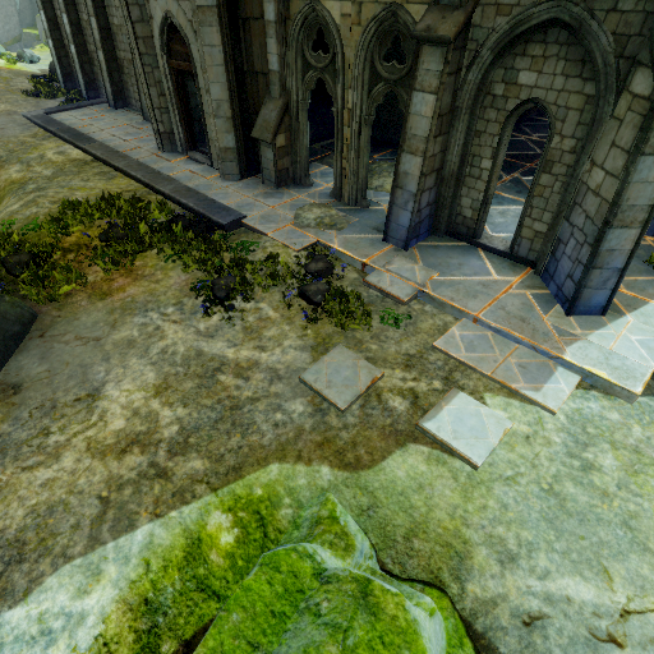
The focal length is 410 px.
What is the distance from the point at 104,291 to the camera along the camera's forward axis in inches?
352

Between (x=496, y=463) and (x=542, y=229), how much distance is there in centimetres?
522

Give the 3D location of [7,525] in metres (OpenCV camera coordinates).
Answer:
(-4.19, 2.61, 5.07)

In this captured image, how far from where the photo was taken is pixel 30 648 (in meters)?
4.07

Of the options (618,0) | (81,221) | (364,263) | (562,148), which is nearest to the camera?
(618,0)

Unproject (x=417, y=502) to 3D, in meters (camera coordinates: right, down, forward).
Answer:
(1.16, 2.29, 5.20)

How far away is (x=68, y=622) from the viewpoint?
4.26 m

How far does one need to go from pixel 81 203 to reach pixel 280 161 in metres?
5.47

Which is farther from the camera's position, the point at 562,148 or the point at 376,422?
the point at 562,148

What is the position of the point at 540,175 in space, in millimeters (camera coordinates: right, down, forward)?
(4066, -2852, 8126)

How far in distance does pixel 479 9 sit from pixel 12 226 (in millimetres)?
11385

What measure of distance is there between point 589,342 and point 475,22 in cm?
589

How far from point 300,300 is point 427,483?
4503mm

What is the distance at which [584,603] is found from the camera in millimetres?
4391

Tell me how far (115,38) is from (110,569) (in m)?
21.7

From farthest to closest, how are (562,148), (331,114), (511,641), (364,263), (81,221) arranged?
(331,114) > (81,221) > (364,263) > (562,148) > (511,641)

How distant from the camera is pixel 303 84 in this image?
35.7 ft

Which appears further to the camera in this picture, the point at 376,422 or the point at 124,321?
the point at 124,321

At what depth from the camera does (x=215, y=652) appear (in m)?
3.40

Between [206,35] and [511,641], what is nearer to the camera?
[511,641]

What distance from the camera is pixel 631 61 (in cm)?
634

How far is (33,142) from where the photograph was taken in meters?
16.6

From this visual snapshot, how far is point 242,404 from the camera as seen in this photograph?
664 cm
